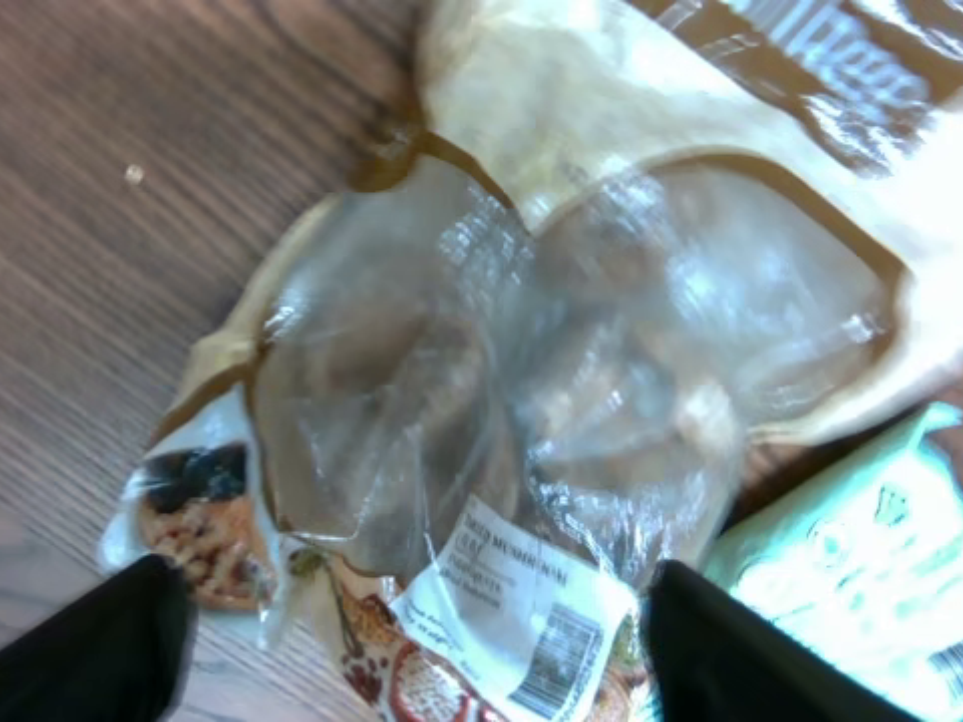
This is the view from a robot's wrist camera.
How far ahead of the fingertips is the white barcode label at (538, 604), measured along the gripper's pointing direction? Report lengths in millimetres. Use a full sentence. The remaining forward travel before the fingers are even with the white barcode label at (538, 604) is 11 millimetres.
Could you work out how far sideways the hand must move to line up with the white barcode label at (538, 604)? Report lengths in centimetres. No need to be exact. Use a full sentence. Measured sideways from the fingers, the position of the white barcode label at (538, 604) is 2 centimetres to the right.
